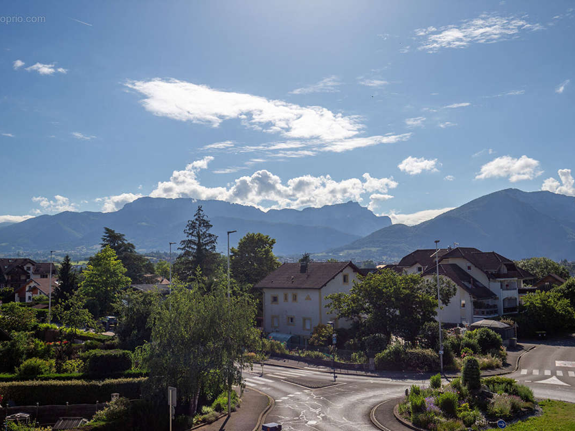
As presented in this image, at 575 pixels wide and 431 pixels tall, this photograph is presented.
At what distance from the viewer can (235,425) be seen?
81.6 ft

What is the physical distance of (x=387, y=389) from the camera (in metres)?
33.3

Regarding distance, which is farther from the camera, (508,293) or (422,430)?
(508,293)

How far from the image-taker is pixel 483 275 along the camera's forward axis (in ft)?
215

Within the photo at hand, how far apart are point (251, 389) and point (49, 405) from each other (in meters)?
14.0

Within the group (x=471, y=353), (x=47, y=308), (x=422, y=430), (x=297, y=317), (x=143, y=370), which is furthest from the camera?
(x=47, y=308)

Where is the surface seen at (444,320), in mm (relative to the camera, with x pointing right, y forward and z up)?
(22023, 61945, -14811)

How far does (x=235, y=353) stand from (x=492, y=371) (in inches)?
978

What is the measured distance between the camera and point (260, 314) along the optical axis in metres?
66.0

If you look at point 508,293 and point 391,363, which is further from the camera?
point 508,293

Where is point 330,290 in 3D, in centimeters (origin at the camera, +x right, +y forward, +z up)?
(547, 5658, -974)

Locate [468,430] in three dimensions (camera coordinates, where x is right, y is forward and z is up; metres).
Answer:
(9.24, 22.62, -11.02)

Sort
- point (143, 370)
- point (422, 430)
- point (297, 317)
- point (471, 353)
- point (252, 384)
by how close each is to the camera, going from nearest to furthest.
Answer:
point (422, 430) < point (143, 370) < point (252, 384) < point (471, 353) < point (297, 317)

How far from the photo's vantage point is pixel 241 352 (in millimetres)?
26096

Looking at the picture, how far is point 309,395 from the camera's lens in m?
31.4

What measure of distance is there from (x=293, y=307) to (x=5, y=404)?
3532cm

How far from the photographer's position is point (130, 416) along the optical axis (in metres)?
23.4

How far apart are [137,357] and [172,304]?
7959 millimetres

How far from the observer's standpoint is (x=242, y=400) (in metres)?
29.9

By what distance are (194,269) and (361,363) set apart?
41.7 metres

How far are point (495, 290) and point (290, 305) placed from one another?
1208 inches

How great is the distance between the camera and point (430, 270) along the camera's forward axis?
64196 millimetres

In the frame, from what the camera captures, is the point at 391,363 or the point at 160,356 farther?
the point at 391,363
